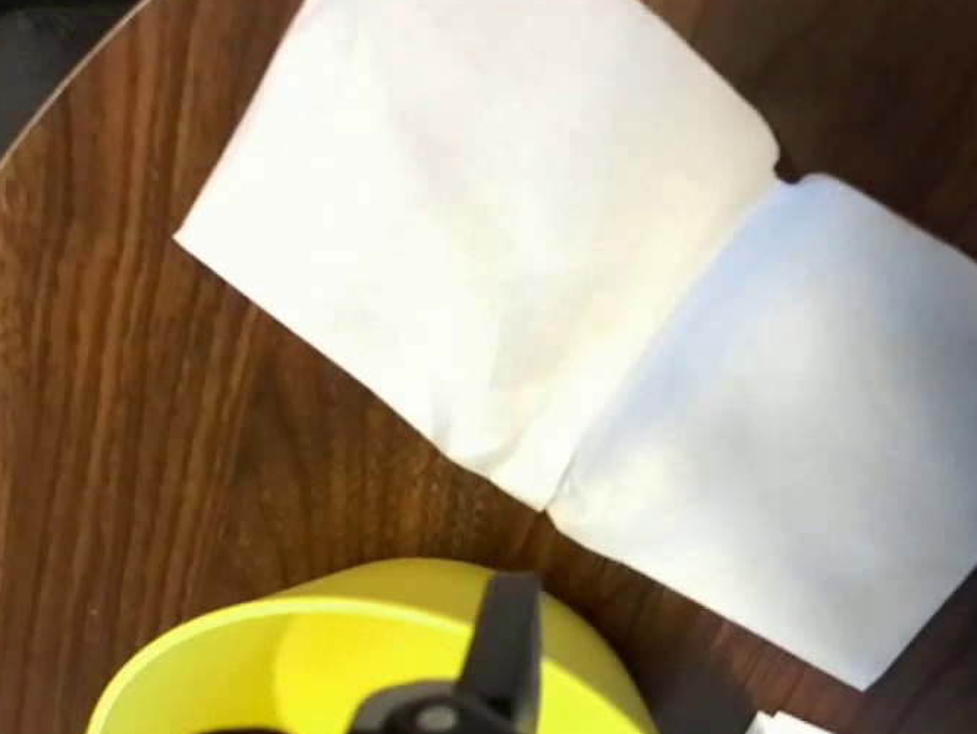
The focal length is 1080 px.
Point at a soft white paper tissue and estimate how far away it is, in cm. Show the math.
Location: (729, 370)
Edges: (501, 487), (768, 133)
Apparent size = sqrt((768 - 501)^2 + (487 - 133)^2) = 443 px
Actual size ≈ 11.8 cm
Distance = focal length * actual size / apparent size = 1080 * 11.8 / 443 = 28.8 cm
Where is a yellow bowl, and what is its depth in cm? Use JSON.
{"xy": [280, 661], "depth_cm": 34.2}
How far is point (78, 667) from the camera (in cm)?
36.7
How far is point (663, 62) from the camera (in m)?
0.241
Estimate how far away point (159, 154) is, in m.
0.270
